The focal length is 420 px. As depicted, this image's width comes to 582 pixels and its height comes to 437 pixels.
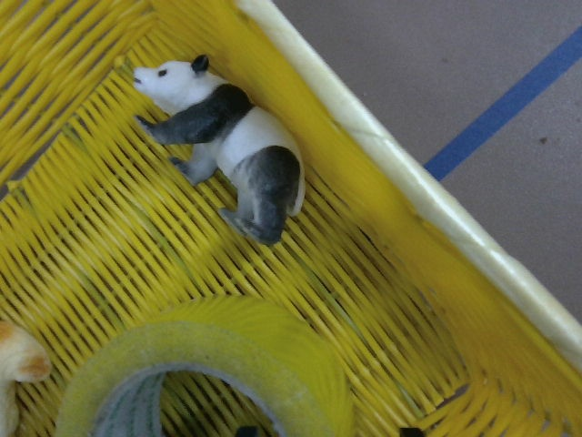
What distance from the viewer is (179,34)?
0.626 feet

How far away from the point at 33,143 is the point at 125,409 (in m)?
0.13

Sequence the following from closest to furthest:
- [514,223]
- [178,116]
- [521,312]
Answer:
[521,312] < [178,116] < [514,223]

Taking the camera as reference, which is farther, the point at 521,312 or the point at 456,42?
the point at 456,42

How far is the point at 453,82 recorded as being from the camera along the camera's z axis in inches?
7.33

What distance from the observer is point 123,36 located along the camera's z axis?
0.20 metres

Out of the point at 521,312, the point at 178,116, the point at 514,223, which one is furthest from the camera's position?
the point at 514,223

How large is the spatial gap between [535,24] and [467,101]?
4.3cm

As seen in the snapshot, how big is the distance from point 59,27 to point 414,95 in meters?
0.16

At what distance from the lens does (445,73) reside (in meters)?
0.19

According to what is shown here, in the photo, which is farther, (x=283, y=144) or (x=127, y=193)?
(x=127, y=193)

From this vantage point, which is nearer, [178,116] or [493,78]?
[178,116]

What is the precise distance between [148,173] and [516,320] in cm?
16.5

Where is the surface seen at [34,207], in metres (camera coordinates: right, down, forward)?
(-0.129, -0.005, 0.211)

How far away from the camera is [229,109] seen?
0.17 meters

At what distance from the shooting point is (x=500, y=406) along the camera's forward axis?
15.8 centimetres

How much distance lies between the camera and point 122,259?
204mm

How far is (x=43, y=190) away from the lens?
0.690 feet

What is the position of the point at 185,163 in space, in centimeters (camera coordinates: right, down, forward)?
(-4.6, -2.3, 18.2)

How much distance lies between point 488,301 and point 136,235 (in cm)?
15.7

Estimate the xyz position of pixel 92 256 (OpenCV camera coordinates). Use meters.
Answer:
(-0.098, 0.019, 0.207)

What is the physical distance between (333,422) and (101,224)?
14.0 cm

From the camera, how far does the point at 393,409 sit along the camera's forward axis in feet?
0.60
